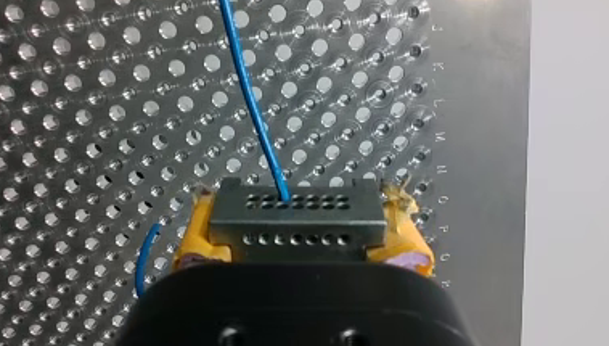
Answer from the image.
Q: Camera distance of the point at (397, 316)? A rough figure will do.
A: That's 7 cm.
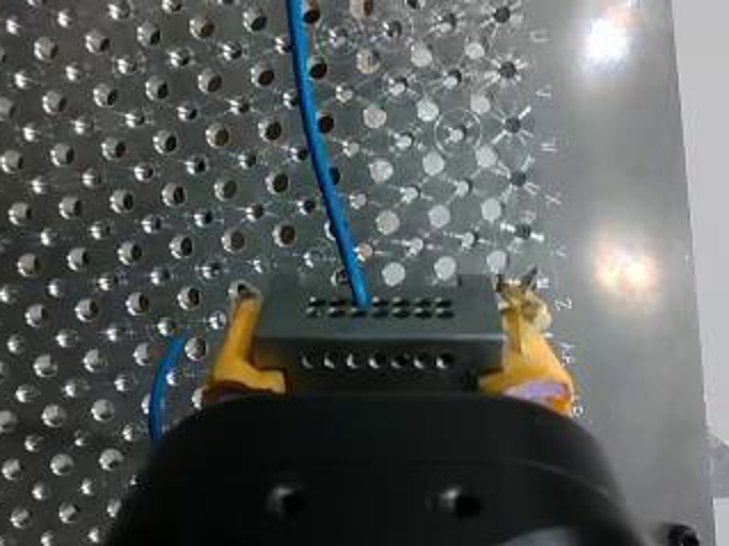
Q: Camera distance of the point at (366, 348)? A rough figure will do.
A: That's 12 cm.
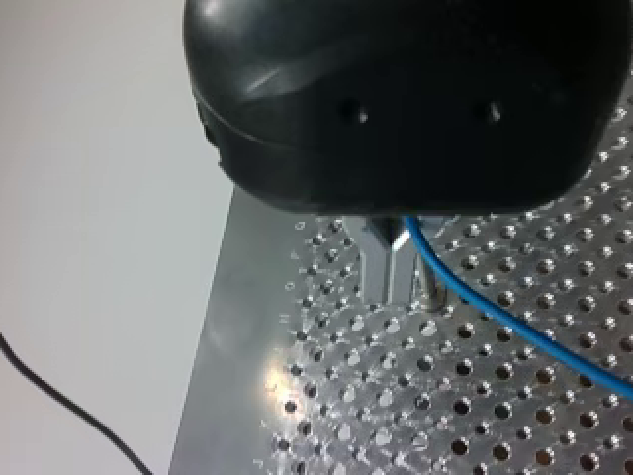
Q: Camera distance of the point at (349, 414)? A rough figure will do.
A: That's 32 cm.
